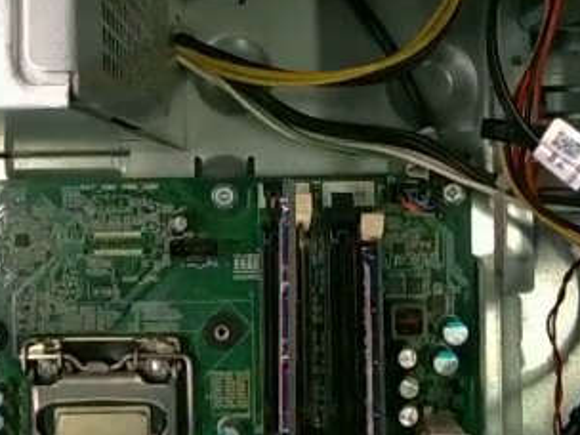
- I want to know how far the surface at <102, 342> is from the surface at <287, 117>. Give it in mm. Number only.
= 92
- Measure the surface at <332, 378> to the surface at <531, 96>, straight line. Give it in mm. Number only.
= 102
- how far is it the surface at <182, 46> to the surface at <470, 344>
Give it in mm. Number only.
= 130
- In this photo, does the surface at <287, 117> lie less than 100 millimetres from the point the shot was taken from? Write 1 for yes and 0 for no.
= 0
- How far off is the surface at <332, 378> from whoever took this picture (mm)? Number only.
= 238
- Verify: the surface at <470, 344> has smaller depth from the camera than the surface at <531, 96>. Write 1 for yes and 0 for no.
= 0
- Give me the range from the camera to the surface at <71, 434>. Give it in mm. Number only.
= 236
